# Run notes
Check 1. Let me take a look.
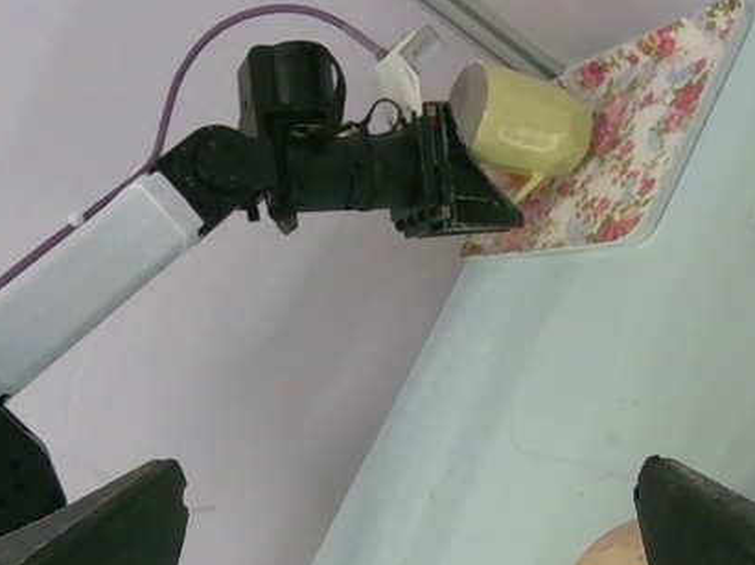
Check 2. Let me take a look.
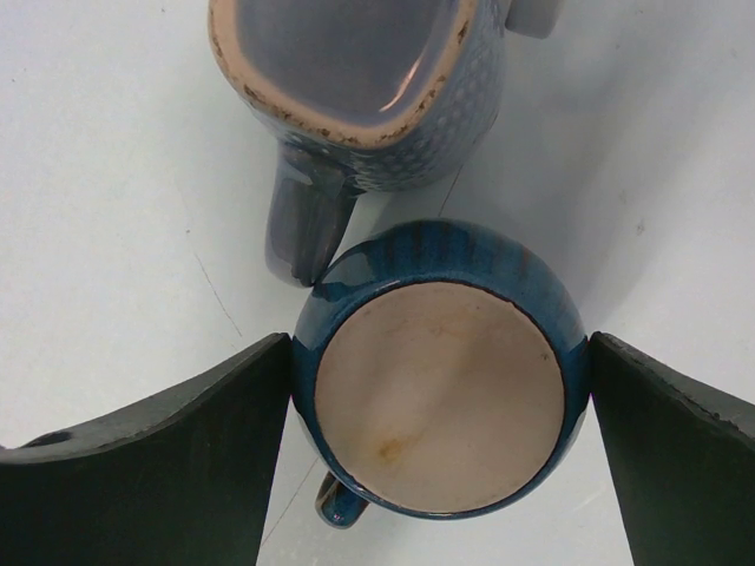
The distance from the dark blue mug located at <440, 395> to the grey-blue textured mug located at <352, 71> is 8 centimeters.
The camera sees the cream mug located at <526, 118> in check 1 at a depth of 64 centimeters.
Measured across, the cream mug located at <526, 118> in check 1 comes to 12 centimeters.
